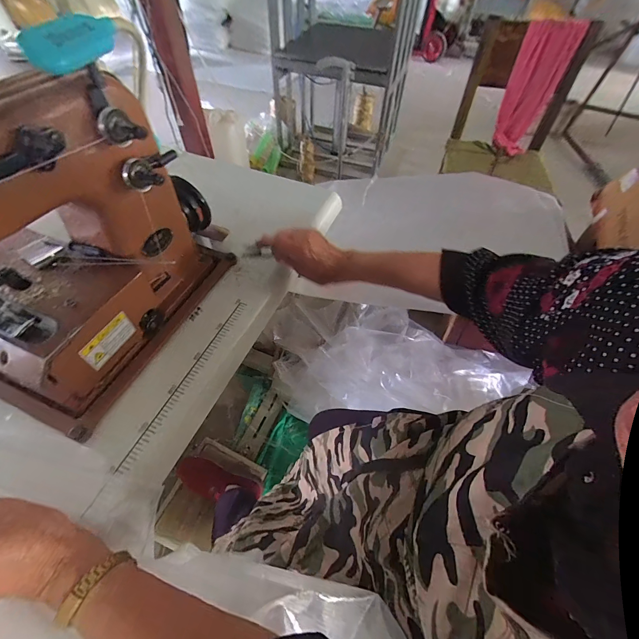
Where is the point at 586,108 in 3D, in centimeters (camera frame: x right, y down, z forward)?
(164.0, -129.5, 195.3)

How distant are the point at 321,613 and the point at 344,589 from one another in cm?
3.2

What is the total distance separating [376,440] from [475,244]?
711 millimetres

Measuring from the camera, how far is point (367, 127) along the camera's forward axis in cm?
226.1

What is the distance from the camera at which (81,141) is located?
292mm

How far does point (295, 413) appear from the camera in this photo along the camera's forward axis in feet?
3.041

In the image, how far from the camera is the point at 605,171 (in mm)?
2047

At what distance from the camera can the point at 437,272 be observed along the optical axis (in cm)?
46.0

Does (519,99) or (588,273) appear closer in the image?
(588,273)

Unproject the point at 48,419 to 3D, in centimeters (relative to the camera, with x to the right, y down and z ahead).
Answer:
(-30.9, 11.5, 36.4)

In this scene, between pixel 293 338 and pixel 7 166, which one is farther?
pixel 293 338

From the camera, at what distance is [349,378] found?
36.40 inches

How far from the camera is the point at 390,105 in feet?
5.787

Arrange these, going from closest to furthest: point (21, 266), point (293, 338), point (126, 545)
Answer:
point (126, 545) → point (21, 266) → point (293, 338)

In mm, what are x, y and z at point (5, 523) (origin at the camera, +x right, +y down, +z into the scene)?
(-241, 156, 244)

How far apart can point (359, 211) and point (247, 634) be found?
95.9 cm

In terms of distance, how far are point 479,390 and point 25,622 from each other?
0.860 metres

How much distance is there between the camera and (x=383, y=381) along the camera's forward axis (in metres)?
0.807

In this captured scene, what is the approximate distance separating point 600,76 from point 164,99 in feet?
7.958

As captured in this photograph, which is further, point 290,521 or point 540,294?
point 290,521

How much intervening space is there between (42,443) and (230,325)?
0.756ft

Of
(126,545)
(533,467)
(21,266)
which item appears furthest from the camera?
(21,266)

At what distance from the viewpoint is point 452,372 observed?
0.893 m
